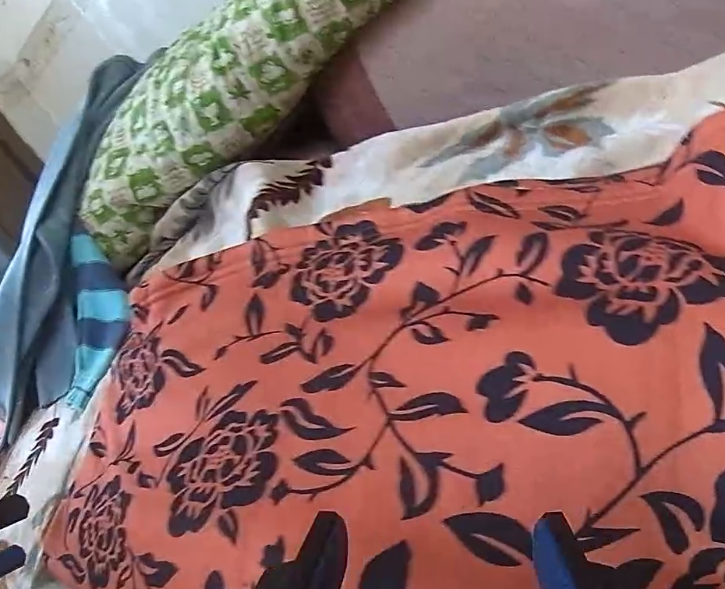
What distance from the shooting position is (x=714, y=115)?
18.2cm

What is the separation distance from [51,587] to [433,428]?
12.79 inches

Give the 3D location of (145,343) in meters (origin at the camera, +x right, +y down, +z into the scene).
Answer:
(-0.171, 0.031, 0.348)

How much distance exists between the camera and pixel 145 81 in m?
0.531

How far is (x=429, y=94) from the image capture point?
456 millimetres

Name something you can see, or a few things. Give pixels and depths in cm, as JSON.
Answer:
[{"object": "orange garment", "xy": [503, 391], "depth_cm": 16.7}]

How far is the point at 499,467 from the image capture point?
149 millimetres

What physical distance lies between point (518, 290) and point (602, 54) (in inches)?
12.47

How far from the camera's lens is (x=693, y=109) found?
24.6 cm

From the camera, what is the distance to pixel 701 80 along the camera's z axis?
262mm

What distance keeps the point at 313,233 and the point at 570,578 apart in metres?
0.270

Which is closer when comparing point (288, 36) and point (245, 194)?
point (288, 36)

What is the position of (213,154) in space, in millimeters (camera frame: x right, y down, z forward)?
(-162, -156, 488)

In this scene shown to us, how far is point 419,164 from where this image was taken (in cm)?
40.1

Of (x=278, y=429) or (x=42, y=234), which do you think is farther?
(x=42, y=234)

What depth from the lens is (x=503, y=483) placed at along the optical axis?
0.144 m

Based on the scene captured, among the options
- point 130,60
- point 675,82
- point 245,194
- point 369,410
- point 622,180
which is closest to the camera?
point 369,410

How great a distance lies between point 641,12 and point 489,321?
0.358m
